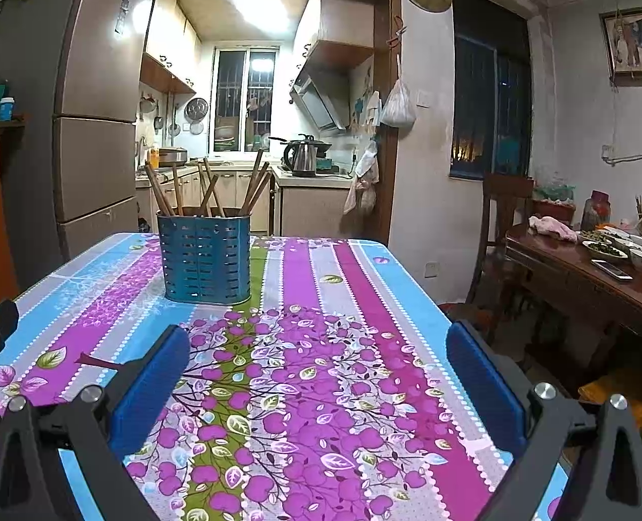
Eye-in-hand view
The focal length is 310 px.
Q: what depth is the spot at pixel (526, 199) at
Report lengths in metres.
A: 1.69m.
Q: Compute the depth of the spot at pixel (492, 254) in camera coordinates. Report lengths in metres.
A: 1.81m.
Q: farther from camera: the spot at pixel (461, 89) or the spot at pixel (211, 353)?
A: The spot at pixel (461, 89).
Q: which of the spot at pixel (295, 180) and the spot at pixel (219, 74) does the camera see from farther away
A: The spot at pixel (219, 74).
Q: In the actual world, the spot at pixel (507, 280) is how far from the spot at pixel (461, 89)? Report lengths in metres.
A: 1.16m.
Q: Estimate the distance that separates the spot at pixel (219, 74) and the spot at pixel (211, 353). Report lengths in metres.
A: 3.77m.
Q: Give me the range from the camera to the spot at pixel (507, 280). Report lengths in metres.
A: 1.49m.
